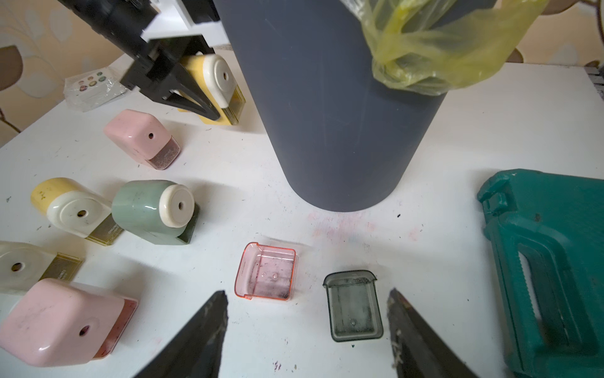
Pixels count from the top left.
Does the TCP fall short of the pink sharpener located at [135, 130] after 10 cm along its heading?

Yes

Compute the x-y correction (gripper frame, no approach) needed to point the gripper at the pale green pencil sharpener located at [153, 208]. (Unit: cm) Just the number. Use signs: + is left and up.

(+17.4, -3.9)

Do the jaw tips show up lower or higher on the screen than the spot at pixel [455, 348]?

Higher

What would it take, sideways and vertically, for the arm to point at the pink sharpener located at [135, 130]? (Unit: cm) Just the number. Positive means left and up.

(+26.0, +1.6)

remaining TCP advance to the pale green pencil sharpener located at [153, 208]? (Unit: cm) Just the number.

13.7

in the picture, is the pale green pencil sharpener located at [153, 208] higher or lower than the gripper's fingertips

Higher

